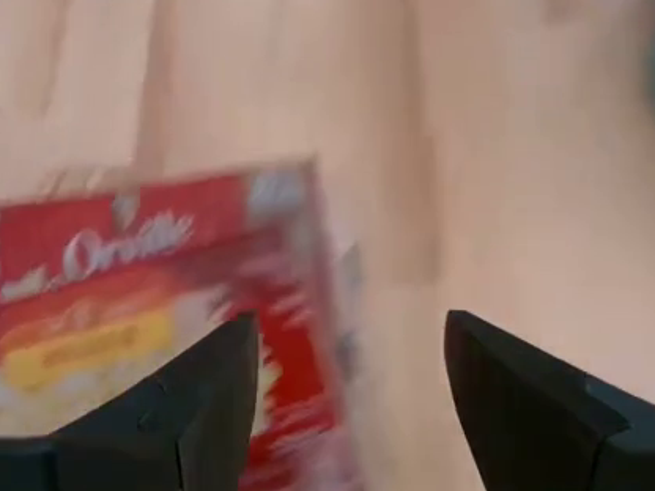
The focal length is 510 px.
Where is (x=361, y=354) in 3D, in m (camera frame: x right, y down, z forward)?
(0.014, 0.045, 0.212)

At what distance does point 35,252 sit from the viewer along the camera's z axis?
0.21 m

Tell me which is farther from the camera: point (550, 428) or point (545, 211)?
point (545, 211)

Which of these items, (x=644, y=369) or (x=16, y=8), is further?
(x=16, y=8)

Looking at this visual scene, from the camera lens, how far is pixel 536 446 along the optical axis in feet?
0.24

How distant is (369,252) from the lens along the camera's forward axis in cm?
22.9

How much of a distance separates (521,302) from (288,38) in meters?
0.18

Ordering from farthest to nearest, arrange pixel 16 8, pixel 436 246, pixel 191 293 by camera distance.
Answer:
pixel 16 8 > pixel 436 246 > pixel 191 293

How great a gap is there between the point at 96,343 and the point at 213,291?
4.8cm

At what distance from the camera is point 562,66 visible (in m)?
0.27

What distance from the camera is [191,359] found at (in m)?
0.08

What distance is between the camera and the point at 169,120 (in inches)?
9.92

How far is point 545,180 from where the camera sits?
9.63 inches

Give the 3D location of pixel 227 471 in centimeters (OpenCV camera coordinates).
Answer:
(-1.6, 3.6, 8.0)

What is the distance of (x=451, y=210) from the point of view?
0.780 feet

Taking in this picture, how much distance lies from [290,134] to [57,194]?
11.4 cm

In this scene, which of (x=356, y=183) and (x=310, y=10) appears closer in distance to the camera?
(x=356, y=183)

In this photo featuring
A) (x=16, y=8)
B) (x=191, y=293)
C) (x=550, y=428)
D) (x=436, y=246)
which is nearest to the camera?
(x=550, y=428)

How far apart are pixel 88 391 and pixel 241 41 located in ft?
0.62

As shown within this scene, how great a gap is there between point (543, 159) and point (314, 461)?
174mm

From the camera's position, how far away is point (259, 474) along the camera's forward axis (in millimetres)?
177

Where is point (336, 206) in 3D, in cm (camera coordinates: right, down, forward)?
(0.4, -1.8, 23.7)

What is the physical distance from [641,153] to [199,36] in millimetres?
233
